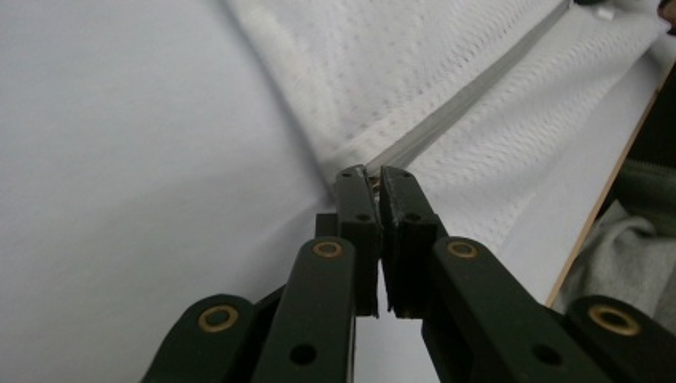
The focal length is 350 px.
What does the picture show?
A black gripper holds the end of a zipper on a white, perforated fabric item lying on a white surface.
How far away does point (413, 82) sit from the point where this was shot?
16.3 cm
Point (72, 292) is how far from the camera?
9.3 cm
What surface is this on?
A smooth white tabletop.
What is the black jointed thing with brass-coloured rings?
It is the robot's gripper.
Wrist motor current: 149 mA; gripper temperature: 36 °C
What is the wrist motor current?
The wrist motor current is 149 mA.
